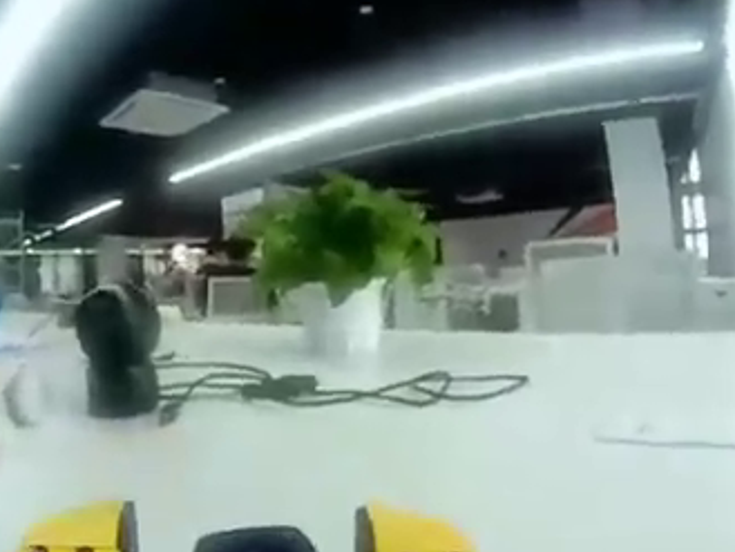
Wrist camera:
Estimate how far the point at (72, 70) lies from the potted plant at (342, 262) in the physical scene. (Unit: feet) ~10.8 ft
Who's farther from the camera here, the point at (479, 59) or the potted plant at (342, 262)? the point at (479, 59)
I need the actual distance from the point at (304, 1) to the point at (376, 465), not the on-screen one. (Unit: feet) ~9.7 ft
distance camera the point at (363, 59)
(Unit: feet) ~11.0 ft
